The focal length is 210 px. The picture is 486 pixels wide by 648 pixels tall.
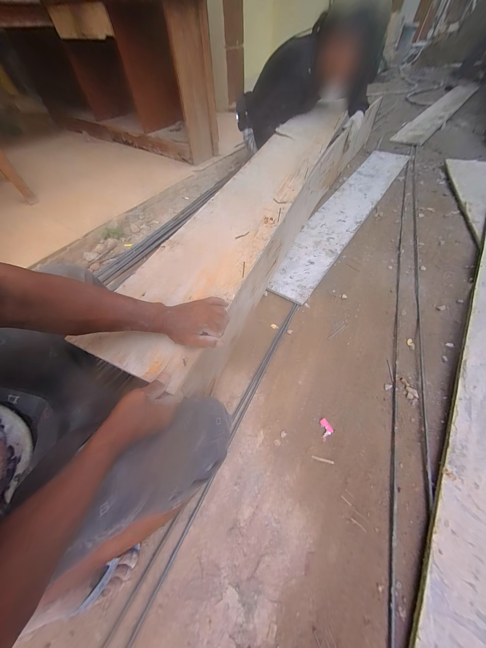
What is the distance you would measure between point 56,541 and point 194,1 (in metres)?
1.866

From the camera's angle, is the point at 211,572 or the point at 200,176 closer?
the point at 211,572

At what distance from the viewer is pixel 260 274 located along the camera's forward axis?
0.641 meters

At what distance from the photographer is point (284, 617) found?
38.4cm

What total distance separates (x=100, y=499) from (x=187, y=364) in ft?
0.680

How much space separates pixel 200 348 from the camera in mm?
388

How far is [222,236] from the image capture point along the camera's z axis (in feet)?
1.856

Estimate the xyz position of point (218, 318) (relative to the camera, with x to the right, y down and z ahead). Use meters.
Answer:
(-0.047, -0.011, 0.399)

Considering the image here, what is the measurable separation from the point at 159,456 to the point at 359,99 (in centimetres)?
167.3

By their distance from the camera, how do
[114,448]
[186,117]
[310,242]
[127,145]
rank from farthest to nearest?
[127,145] → [186,117] → [310,242] → [114,448]

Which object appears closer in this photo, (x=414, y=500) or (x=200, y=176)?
(x=414, y=500)

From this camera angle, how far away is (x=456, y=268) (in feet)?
2.921

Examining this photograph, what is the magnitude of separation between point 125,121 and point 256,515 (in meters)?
2.440

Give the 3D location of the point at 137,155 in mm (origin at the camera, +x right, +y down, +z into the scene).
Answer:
(-828, -1317, 1613)

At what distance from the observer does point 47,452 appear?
0.283 meters

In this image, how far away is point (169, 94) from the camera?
1.342 metres

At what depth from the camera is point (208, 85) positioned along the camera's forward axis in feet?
4.049

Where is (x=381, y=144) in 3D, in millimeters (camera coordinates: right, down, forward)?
(1119, -1448, 1668)

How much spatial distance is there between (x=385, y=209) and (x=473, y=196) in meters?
0.526

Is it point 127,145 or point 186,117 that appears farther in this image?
point 127,145

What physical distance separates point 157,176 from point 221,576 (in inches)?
79.96

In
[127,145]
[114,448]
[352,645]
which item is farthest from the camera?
[127,145]

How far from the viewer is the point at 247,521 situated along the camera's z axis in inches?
17.95
